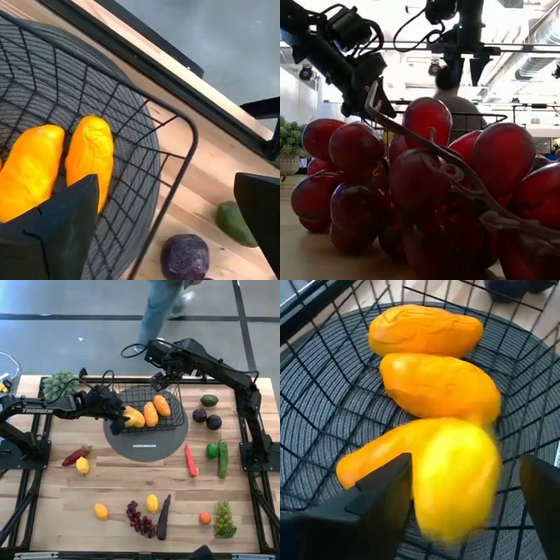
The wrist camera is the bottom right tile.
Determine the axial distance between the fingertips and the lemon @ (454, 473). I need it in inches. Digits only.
0.6
